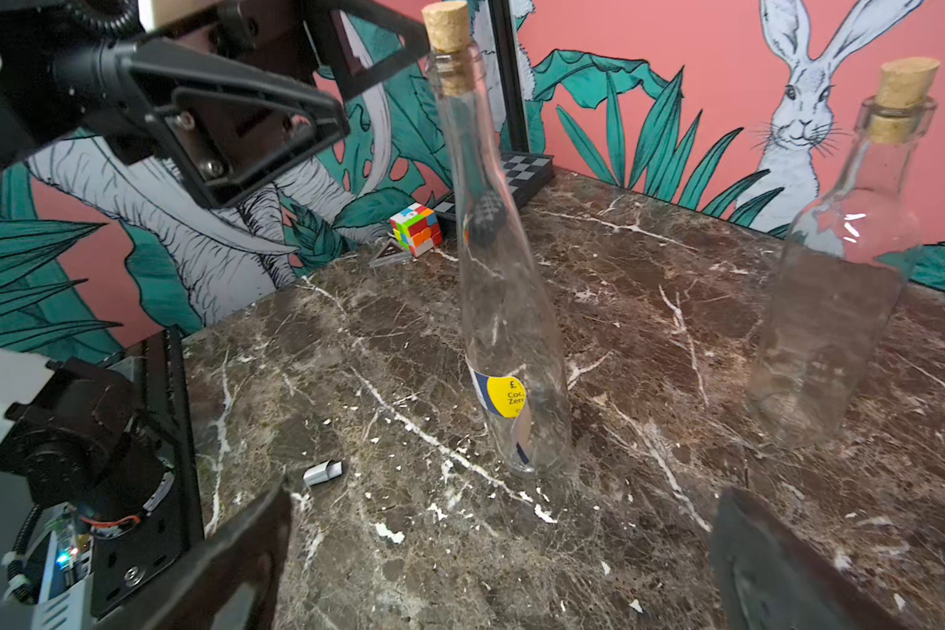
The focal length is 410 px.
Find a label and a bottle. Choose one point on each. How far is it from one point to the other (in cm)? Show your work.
Label: at (501, 390), depth ≈ 27.9 cm
Bottle: at (853, 241), depth ≈ 23.9 cm
Offset across the image ≈ 22.4 cm
Depth offset = 27.9 - 23.9 = 4.0 cm
Distance = √(offset across the image² + depth offset²) = √(22.4² + 4.0²) = 22.8 cm
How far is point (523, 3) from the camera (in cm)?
76.8
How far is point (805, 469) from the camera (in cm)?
33.2
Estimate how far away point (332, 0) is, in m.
0.22
